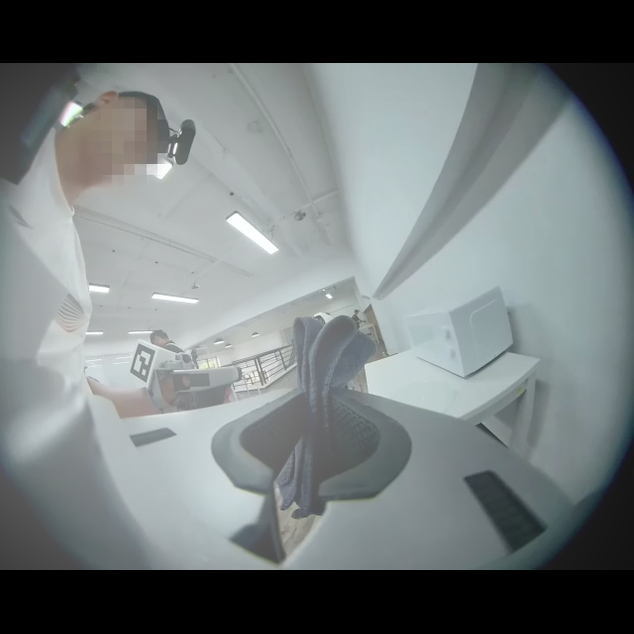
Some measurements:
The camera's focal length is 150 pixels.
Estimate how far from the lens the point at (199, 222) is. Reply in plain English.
Looks like 1.96 m.
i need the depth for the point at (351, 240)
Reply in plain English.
2.94 m.
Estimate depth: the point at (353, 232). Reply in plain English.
Depth: 2.35 m.
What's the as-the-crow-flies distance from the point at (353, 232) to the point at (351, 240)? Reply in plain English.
Looks like 0.62 m.
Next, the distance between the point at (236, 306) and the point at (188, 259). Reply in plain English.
That's roughly 1.98 m.
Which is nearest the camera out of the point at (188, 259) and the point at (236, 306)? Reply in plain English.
That would be the point at (188, 259).
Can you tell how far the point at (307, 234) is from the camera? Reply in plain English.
Roughly 3.27 m from the viewpoint.
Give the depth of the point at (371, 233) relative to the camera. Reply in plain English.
The point at (371, 233) sits about 1.54 m away.
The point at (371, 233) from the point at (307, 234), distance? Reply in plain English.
About 2.13 m apart.
